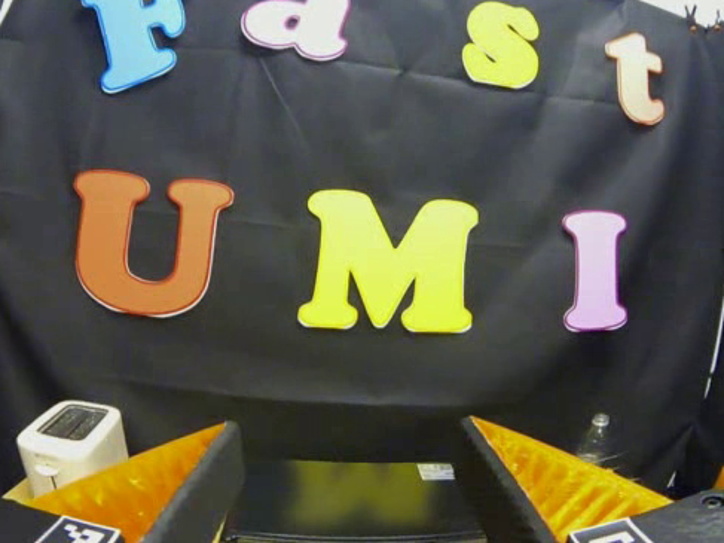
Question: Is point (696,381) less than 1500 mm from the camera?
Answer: yep

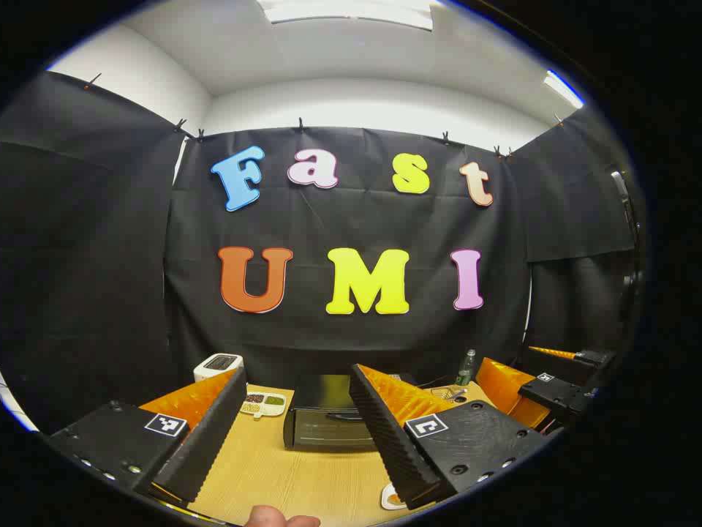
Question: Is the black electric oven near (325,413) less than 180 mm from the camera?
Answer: nope

